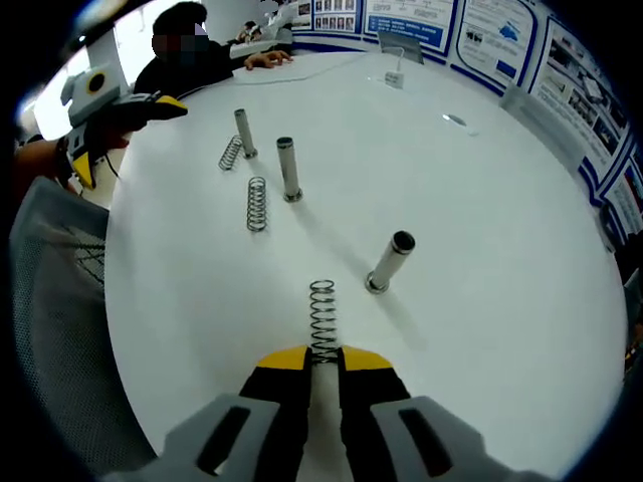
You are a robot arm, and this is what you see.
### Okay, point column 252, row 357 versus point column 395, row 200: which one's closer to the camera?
point column 252, row 357

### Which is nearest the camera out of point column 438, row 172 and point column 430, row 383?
point column 430, row 383

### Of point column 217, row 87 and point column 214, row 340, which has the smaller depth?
point column 214, row 340

